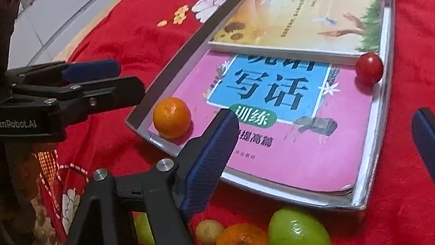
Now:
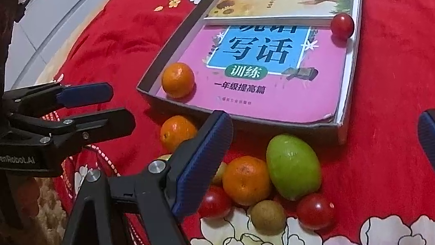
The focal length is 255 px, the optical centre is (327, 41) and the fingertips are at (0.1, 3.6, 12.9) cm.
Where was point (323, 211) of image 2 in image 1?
out of view
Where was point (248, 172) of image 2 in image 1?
out of view
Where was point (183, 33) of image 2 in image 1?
[184, 57]
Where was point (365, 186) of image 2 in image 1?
out of view
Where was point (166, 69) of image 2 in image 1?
[159, 104]
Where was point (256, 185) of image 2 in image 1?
out of view
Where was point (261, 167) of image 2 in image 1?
[261, 242]
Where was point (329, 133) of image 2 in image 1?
[347, 213]
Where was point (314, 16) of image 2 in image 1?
[336, 53]
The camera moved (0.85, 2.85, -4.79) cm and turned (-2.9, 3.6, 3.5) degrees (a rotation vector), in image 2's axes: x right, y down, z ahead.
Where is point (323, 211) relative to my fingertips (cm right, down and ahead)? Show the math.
In image 1: out of view, so can't triangulate
Estimated depth: about 15.0 cm
Right of the camera: about -0.2 cm
Down from the camera: about 11.8 cm
Offset = (right, down, depth) - fingertips = (-0.2, 11.8, 15.0) - (0.1, 3.6, 12.9) = (-0.3, 8.2, 2.1) cm
Would closing now pinch that exact spot? no
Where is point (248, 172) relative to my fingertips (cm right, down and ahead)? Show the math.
In image 1: out of view, so can't triangulate
Estimated depth: about 16.8 cm
Right of the camera: about -5.9 cm
Down from the camera: about 9.8 cm
Offset = (right, down, depth) - fingertips = (-5.9, 9.8, 16.8) - (0.1, 3.6, 12.9) = (-6.0, 6.2, 3.9) cm
Would closing now pinch that exact spot? no
